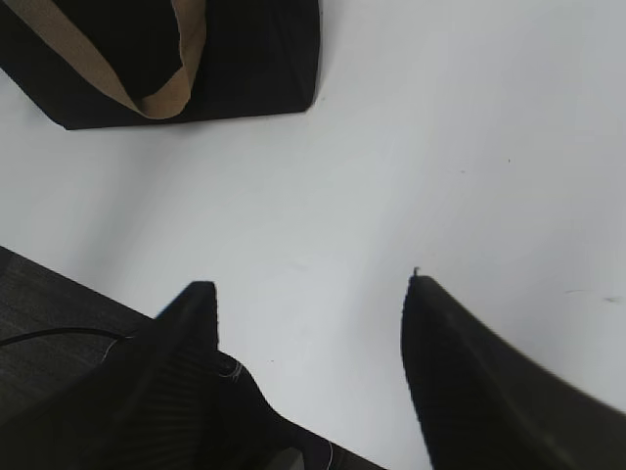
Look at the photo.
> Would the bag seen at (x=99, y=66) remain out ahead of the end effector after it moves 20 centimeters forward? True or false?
true
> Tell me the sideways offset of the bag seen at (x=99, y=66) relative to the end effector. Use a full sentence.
The horizontal offset in the image from the tool tip to the bag seen at (x=99, y=66) is 15.9 centimeters to the left.
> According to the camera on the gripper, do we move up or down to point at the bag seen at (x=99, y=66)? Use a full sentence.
For the jaws to point directly at the bag seen at (x=99, y=66), the camera frame direction is up.
